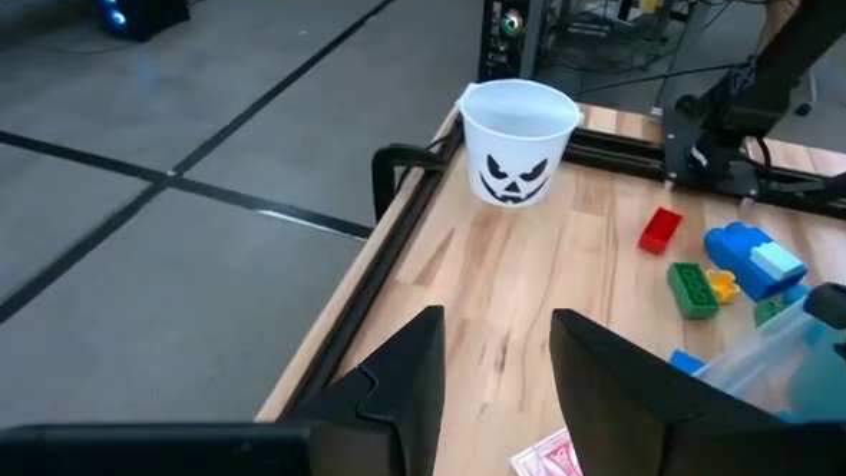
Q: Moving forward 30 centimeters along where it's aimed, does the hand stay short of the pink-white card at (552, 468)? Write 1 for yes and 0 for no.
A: 0
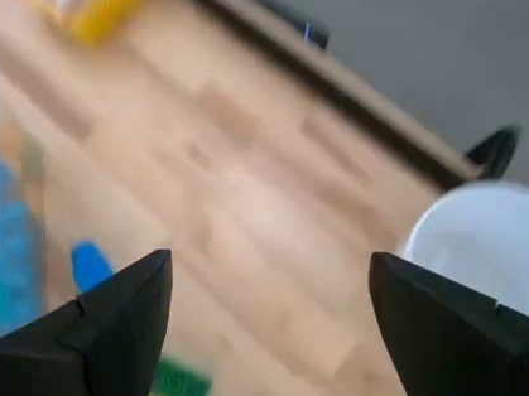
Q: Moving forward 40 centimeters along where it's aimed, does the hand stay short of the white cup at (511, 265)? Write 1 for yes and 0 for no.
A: 0
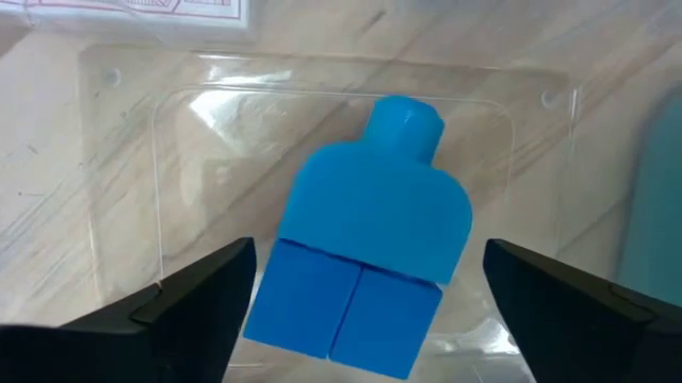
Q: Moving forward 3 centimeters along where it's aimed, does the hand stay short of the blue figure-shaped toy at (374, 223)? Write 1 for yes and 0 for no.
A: 0
